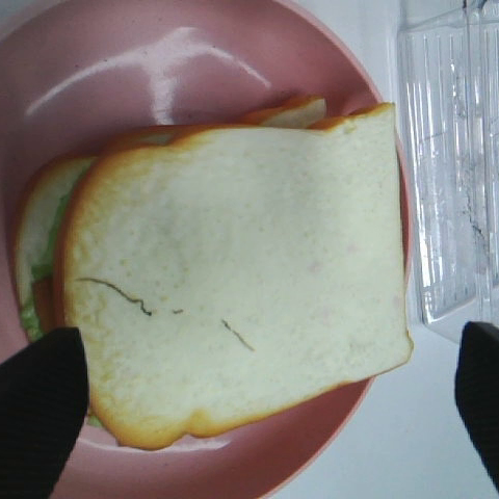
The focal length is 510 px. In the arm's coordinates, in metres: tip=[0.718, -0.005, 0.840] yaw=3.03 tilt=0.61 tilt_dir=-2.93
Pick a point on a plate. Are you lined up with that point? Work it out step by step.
Plate: at (80, 72)
Where the gripper would land if lowered vertically: (176, 299)
Offset right in the picture ≈ -0.015 m
Offset up in the picture ≈ 0.072 m
Picture right, in the arm's axes = (cos(yaw), sin(yaw)) = (cos(3.03), sin(3.03)) = (-0.994, 0.111)
Picture up, in the arm's axes = (-sin(yaw), cos(yaw)) = (-0.111, -0.994)
Move = offset right * picture right + offset up * picture up = -0.015 * (-0.994, 0.111) + 0.072 * (-0.111, -0.994) = (0.007, -0.073) m
New position = tip + move = (0.718, -0.005) + (0.007, -0.073) = (0.725, -0.078) m
Distance to move = sqrt(0.007^2 + (-0.073)^2) = 0.073 m
Lined up (within 0.02 m)? 0.073 >= 0.02, so no
